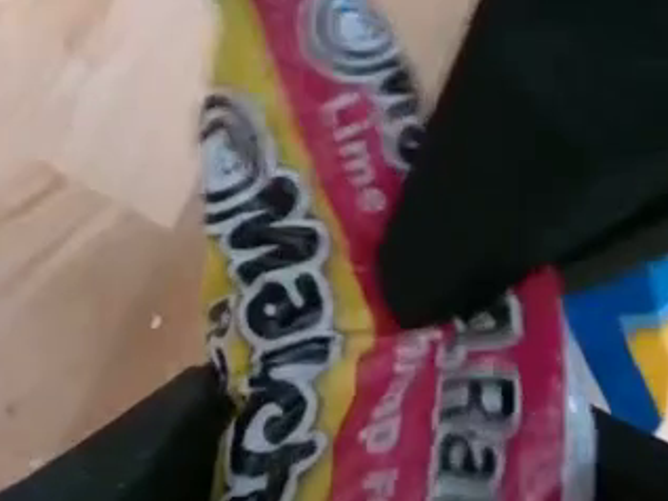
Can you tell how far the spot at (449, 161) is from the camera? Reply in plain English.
The distance from the camera to the spot at (449, 161) is 77 mm.
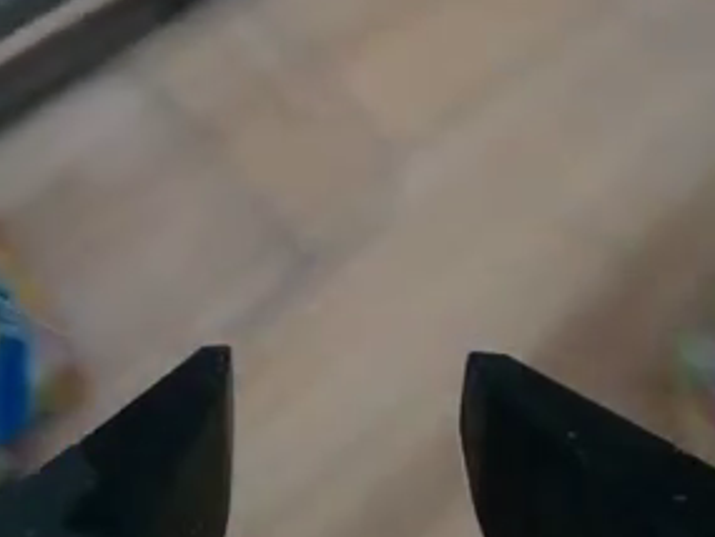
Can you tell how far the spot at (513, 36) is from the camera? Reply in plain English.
The distance from the camera to the spot at (513, 36) is 449 mm.
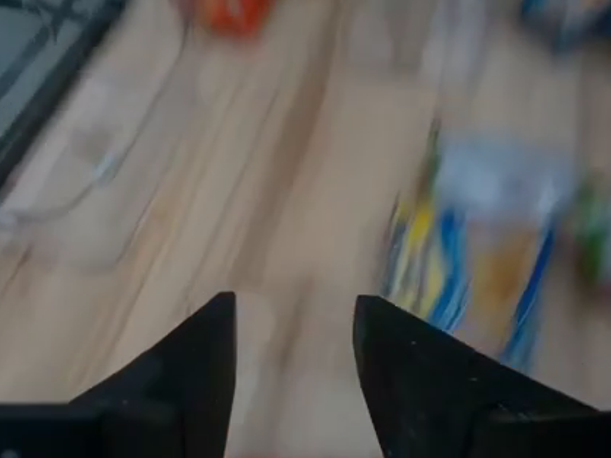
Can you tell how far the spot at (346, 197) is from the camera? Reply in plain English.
The distance from the camera to the spot at (346, 197) is 429 mm.
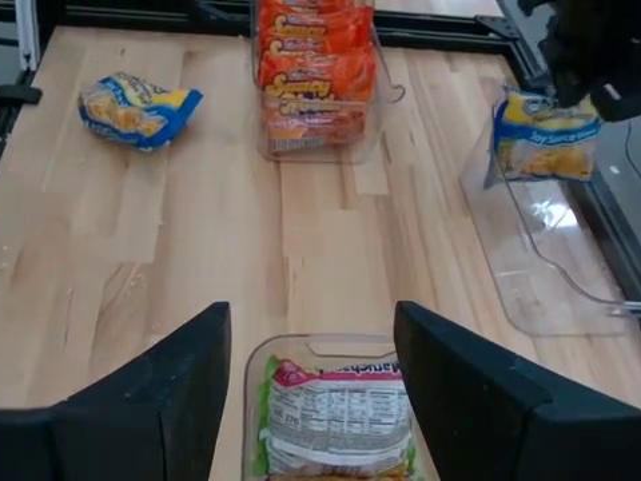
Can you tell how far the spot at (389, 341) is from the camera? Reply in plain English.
The distance from the camera to the spot at (389, 341) is 447 mm.
